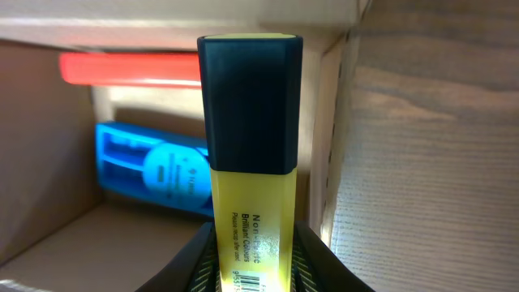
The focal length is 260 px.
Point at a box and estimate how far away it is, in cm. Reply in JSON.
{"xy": [82, 238], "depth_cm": 18.6}
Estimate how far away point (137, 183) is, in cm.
20.4
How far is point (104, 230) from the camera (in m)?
0.20
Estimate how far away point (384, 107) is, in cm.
18.0
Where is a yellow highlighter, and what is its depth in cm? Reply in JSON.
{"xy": [249, 61], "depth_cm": 6.1}
